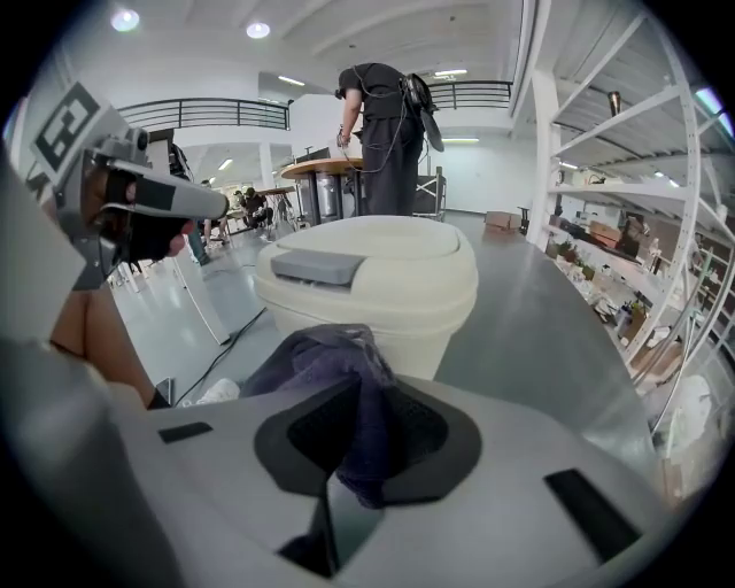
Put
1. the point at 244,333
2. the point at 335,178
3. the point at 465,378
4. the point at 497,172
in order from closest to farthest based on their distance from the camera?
the point at 465,378 → the point at 244,333 → the point at 335,178 → the point at 497,172

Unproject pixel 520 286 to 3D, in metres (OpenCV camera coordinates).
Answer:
(0.921, -0.008, 0.853)

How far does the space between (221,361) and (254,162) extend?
6077mm

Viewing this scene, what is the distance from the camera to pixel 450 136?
11.996 ft

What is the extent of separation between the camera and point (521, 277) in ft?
3.122

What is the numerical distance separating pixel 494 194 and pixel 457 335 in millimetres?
5584

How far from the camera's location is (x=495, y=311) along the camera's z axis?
2.229ft

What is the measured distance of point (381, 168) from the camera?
0.930 meters

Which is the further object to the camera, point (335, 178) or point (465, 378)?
point (335, 178)

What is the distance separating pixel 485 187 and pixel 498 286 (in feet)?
16.630

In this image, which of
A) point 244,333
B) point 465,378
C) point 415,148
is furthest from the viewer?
point 415,148

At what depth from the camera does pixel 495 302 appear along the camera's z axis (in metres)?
0.737

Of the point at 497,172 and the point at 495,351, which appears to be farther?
the point at 497,172

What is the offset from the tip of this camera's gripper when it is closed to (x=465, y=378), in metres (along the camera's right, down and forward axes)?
(0.286, 0.209, 0.322)

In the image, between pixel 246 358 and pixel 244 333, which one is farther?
pixel 244 333

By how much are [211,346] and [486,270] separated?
5.183 ft

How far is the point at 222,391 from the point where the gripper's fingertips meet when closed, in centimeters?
50.0

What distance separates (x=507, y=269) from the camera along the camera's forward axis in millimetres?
1068

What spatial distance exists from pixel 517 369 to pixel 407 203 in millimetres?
1103

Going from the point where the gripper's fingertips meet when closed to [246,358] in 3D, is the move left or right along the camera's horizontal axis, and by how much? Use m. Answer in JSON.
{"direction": "left", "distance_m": 0.422}

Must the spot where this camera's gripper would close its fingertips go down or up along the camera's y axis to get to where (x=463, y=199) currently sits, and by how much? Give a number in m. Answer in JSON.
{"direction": "up", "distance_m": 2.777}

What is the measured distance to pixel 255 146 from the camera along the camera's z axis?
11.468 ft

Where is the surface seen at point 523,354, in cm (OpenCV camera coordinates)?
(53.6, 23.2, 46.2)

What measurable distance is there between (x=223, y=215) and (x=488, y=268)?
1.391m

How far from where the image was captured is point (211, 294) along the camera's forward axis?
3.038 ft

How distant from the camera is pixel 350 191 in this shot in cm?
206.2

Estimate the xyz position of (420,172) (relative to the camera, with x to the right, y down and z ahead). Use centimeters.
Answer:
(98.6, -219.8, 287.5)
